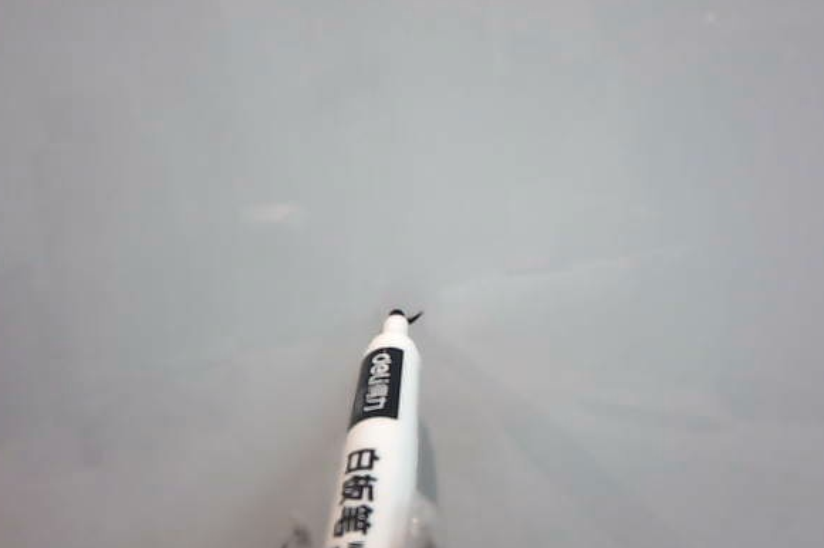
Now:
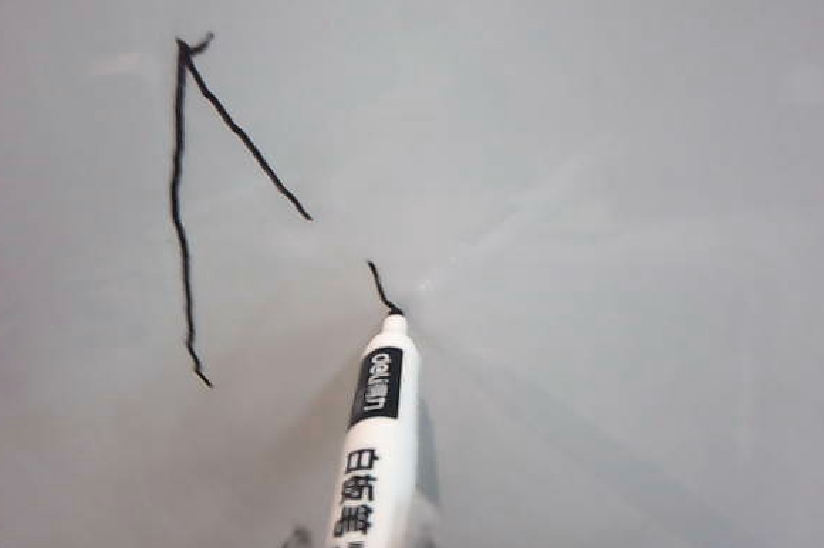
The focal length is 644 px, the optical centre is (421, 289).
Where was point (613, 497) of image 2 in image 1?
out of view
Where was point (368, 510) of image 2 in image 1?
moved
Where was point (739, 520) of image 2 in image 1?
out of view
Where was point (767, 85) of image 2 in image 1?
out of view
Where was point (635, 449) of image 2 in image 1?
out of view
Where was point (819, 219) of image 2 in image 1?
out of view
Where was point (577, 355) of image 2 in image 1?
out of view
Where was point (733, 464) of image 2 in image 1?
out of view
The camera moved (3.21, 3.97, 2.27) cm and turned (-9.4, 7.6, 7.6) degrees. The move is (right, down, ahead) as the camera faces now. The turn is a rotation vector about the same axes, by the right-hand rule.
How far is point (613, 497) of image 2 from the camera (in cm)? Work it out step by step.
Same point in image 1: out of view, so can't triangulate
Depth by eye: about 18.8 cm
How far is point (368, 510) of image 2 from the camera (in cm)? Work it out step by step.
Same point in image 1: it moved, so can't triangulate
Depth by eye: about 11.1 cm
